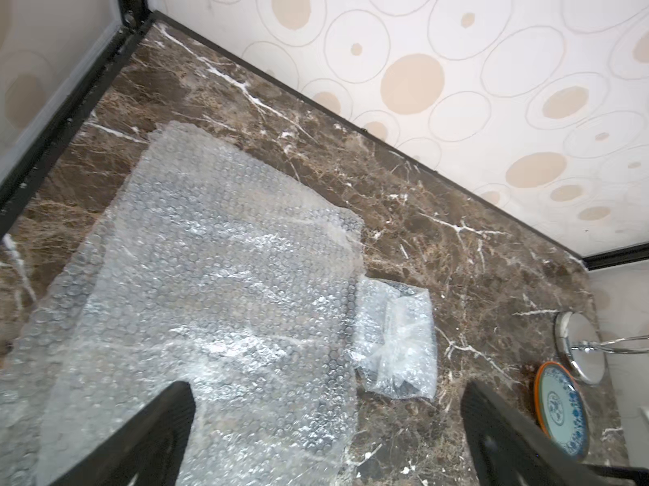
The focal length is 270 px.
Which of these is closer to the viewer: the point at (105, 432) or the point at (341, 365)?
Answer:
The point at (105, 432)
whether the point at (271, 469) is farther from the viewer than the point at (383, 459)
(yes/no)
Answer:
No
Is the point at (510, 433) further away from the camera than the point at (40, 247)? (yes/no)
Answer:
No
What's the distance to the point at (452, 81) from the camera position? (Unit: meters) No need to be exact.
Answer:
Approx. 0.45 metres
